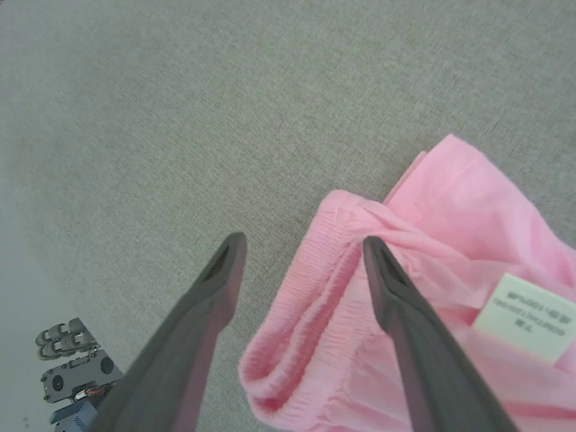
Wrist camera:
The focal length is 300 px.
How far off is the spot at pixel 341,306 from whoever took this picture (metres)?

0.130 m

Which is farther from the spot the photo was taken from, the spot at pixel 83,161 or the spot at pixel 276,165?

The spot at pixel 83,161

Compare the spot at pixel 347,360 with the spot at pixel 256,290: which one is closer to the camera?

The spot at pixel 347,360

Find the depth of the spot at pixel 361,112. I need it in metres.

0.177 m

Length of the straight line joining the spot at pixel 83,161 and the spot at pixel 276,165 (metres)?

0.169 m

